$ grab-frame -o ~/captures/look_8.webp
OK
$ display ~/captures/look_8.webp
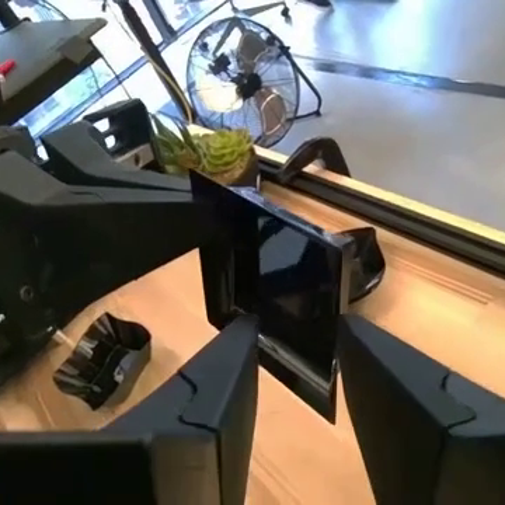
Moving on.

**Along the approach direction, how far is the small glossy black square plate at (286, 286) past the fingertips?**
0.6 inches

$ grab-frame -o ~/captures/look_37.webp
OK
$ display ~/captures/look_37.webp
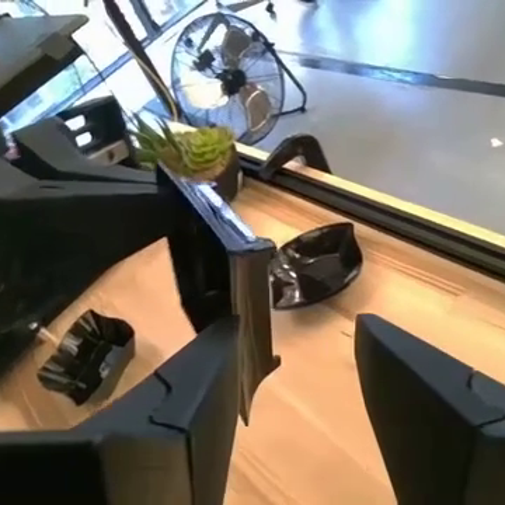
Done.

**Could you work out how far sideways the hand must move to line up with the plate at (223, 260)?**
0.8 inches to the left

